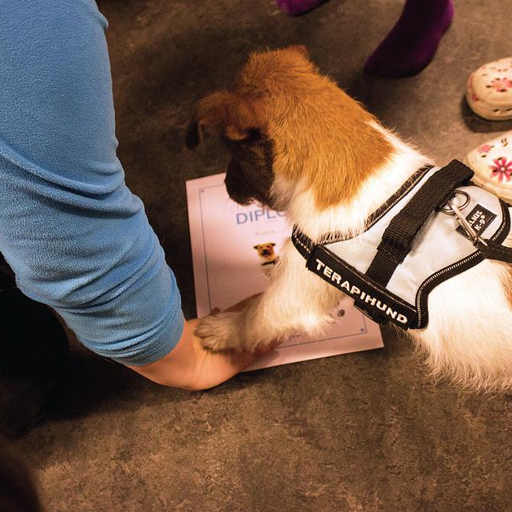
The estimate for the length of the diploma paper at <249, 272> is 30.4 centimeters.
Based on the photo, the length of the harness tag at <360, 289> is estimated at 11.1 centimeters.
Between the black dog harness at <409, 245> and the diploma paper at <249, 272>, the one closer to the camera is the black dog harness.
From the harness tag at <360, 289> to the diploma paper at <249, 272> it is 27.6 centimeters.
